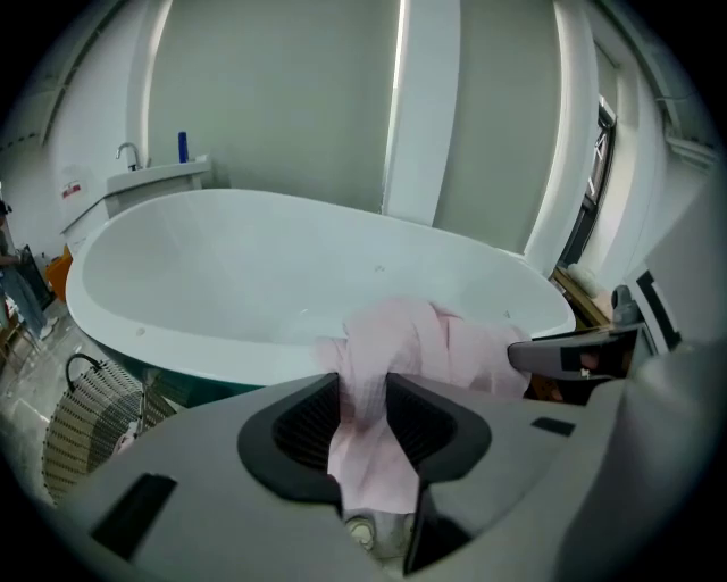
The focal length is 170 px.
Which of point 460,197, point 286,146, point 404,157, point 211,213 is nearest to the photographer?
point 211,213

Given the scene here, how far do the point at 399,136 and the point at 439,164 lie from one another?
0.186 m

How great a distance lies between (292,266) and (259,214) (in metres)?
0.241

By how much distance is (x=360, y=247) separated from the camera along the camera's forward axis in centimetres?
68.4

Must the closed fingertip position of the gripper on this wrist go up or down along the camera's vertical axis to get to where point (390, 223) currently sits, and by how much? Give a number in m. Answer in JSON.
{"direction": "up", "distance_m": 0.325}

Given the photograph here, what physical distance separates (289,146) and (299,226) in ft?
1.411

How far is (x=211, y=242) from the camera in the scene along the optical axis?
0.474m

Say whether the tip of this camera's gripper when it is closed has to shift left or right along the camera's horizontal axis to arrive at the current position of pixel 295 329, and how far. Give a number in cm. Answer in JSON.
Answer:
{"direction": "left", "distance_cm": 26.9}

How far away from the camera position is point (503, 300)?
573 mm

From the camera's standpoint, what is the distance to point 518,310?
519 mm

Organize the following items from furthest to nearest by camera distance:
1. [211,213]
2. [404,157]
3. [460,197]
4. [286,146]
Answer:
1. [460,197]
2. [286,146]
3. [404,157]
4. [211,213]

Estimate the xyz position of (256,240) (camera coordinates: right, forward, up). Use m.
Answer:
(-0.402, 0.578, 0.193)

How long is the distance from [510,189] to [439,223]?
1.548 ft

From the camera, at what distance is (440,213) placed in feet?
2.634

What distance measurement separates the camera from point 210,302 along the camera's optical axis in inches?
18.95

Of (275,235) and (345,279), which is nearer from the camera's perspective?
(275,235)

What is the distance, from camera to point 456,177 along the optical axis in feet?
2.270

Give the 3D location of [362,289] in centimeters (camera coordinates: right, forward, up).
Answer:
(0.1, 74.7, 0.9)

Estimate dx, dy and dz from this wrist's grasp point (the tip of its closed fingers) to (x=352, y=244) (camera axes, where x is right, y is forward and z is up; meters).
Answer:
(-0.048, 0.568, 0.240)

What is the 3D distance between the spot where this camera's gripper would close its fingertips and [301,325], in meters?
0.607

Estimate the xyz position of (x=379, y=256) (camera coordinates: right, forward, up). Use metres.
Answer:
(0.072, 0.704, 0.146)

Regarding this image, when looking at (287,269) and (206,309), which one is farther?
(287,269)

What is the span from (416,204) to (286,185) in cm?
61.7

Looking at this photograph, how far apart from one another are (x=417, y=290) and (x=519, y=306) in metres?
0.428

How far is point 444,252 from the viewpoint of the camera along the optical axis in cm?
70.6

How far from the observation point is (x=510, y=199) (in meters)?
0.718

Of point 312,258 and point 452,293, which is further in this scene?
point 452,293
